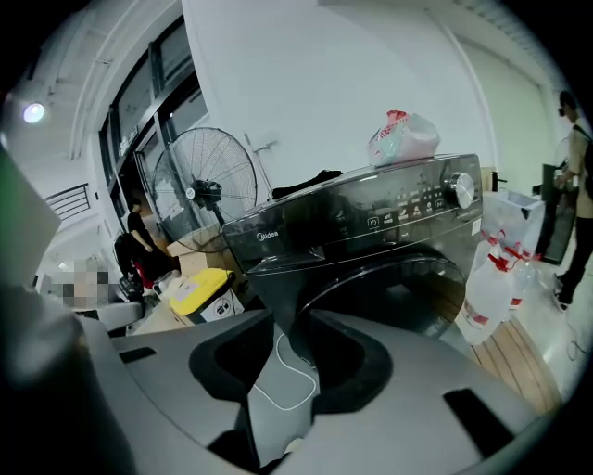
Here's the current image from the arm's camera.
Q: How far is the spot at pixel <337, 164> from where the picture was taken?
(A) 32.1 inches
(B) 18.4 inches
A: A
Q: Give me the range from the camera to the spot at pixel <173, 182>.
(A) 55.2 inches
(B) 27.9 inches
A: A
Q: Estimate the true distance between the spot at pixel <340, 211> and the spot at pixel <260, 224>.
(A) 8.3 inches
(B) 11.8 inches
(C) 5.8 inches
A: C
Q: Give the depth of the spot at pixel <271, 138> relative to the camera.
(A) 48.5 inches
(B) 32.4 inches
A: B
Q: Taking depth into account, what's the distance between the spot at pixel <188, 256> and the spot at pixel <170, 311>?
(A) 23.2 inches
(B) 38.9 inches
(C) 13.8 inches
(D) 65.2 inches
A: A
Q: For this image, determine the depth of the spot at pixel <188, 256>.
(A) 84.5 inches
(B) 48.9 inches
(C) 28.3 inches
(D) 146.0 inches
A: B
